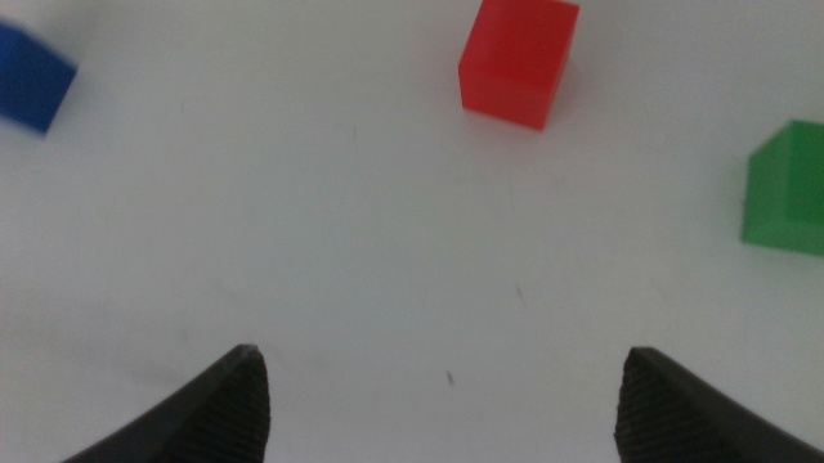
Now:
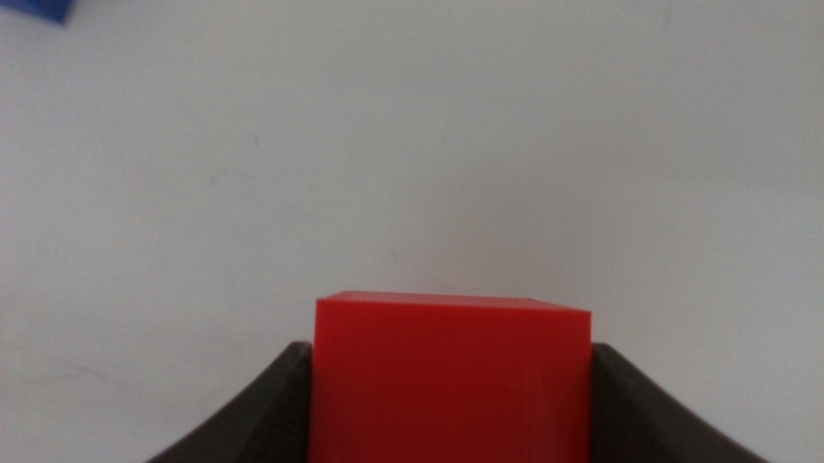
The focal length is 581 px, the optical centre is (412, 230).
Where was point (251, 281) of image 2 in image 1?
[129, 293]
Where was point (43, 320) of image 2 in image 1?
[23, 313]
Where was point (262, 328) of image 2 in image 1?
[132, 320]
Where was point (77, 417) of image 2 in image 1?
[34, 367]
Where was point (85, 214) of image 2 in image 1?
[50, 256]
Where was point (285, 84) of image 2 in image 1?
[157, 188]
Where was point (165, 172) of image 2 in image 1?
[92, 234]
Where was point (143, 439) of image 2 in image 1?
[66, 381]
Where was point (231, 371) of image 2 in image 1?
[114, 344]
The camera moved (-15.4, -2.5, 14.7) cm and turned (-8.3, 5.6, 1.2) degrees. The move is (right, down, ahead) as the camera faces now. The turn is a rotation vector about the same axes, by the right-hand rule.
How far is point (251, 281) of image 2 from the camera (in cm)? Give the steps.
Same point in image 1: (129, 293)
Lens distortion: small
With the camera's turn undone = (129, 293) rotated by (8.3, -5.6, -1.2) degrees = (58, 216)
Disparity in x = 58 − 251 = -193 px
Pixels from centre = 58 − 412 = -354 px
Depth = (focal length × move right − pixels from centre × move ahead) ÷ disparity = (581 × (-15.4) − (-354) × 14.7) ÷ (-193) = (-8947.4 − (-5203.8)) ÷ (-193) = -3743.6 ÷ (-193) = 19.4 cm
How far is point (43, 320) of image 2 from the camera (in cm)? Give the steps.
Same point in image 1: (23, 313)
Lens distortion: small
With the camera's turn undone = (23, 313) rotated by (8.3, -5.6, -1.2) degrees = (-59, 240)
Disparity in x = -59 − 43 = -102 px
Pixels from centre = -59 − 412 = -471 px
Depth = (focal length × move right − pixels from centre × move ahead) ÷ disparity = (581 × (-15.4) − (-471) × 14.7) ÷ (-102) = (-8947.4 − (-6923.7)) ÷ (-102) = -2023.7 ÷ (-102) = 19.8 cm
